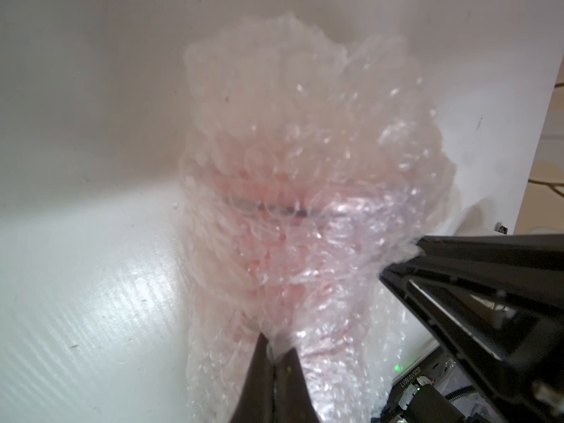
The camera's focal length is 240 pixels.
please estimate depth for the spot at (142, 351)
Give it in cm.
14.8 centimeters
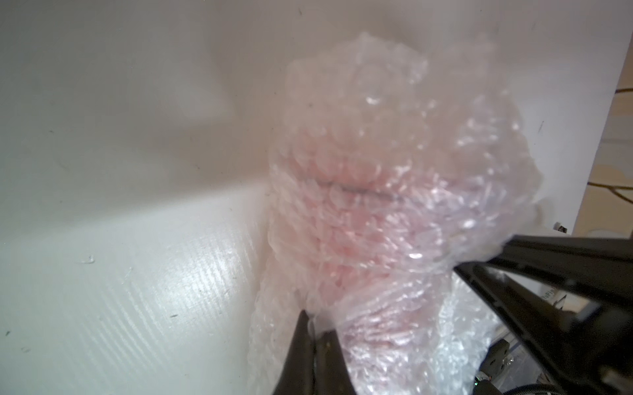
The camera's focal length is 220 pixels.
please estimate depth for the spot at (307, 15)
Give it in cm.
12.3 centimeters
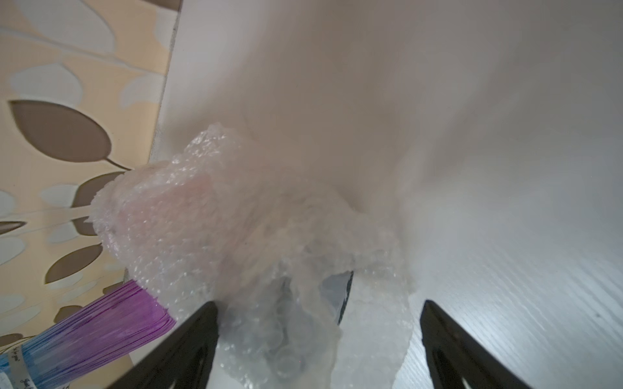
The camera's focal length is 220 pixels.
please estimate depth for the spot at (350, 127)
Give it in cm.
15.4 centimeters
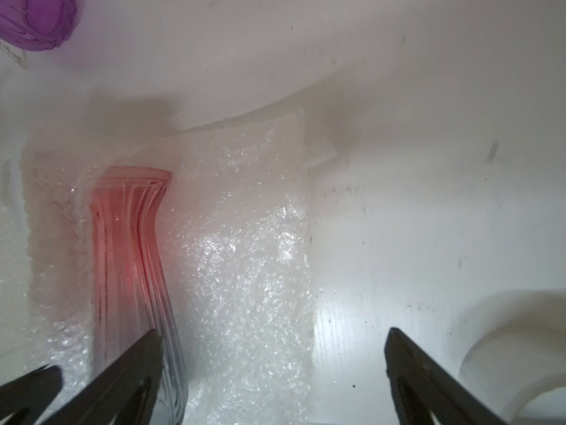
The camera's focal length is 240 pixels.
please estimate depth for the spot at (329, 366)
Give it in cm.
21.1 centimeters
